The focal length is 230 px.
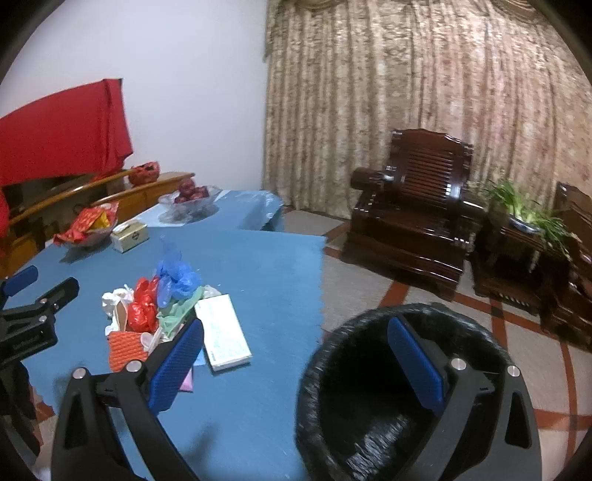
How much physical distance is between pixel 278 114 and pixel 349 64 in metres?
1.02

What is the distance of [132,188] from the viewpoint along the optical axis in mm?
1168

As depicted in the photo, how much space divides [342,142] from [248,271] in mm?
2003

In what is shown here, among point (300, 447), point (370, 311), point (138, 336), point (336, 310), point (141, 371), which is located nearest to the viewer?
point (141, 371)

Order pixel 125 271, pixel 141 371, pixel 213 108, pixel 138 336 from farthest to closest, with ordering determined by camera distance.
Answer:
pixel 213 108 > pixel 125 271 > pixel 138 336 > pixel 141 371

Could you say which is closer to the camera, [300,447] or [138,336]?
[300,447]

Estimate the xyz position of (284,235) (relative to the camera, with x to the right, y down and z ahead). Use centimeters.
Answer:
(-3.2, -4.9, 64.0)

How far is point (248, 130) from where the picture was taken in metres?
2.29

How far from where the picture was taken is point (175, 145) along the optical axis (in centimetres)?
165.1

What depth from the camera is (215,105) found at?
1812 mm

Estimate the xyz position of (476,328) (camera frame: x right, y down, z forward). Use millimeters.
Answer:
(309, 129, 281)

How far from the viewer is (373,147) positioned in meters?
1.88

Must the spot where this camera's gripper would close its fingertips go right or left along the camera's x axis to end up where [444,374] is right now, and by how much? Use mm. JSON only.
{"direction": "right", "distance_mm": 53}

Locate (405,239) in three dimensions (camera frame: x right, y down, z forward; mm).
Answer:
(641, -77, 1220)

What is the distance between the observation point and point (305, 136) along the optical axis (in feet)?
7.28

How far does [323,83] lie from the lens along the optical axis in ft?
6.13

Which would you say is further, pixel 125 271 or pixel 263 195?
pixel 263 195

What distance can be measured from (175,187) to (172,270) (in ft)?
4.69

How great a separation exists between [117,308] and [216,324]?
0.16 metres

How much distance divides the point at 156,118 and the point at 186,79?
49.1 centimetres

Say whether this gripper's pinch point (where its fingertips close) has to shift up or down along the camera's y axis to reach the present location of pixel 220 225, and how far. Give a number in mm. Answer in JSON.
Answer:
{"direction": "up", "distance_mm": 131}

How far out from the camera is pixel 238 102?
2.03 m

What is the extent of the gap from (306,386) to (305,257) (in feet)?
1.16

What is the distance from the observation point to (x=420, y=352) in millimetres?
77

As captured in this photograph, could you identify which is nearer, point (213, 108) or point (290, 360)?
point (290, 360)

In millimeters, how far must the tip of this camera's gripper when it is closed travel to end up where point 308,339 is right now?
227

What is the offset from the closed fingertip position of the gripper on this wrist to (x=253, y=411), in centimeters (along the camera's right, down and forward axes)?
(-5.2, 15.5, 9.2)
